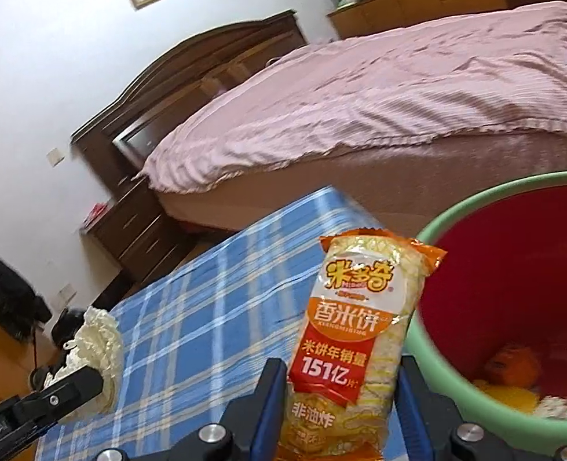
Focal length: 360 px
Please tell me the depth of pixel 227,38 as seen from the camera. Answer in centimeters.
241.3 centimeters.
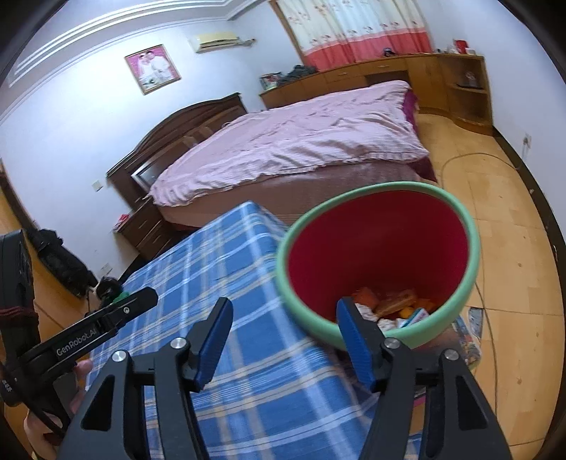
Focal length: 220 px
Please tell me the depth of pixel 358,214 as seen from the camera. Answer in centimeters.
32.5 centimeters.
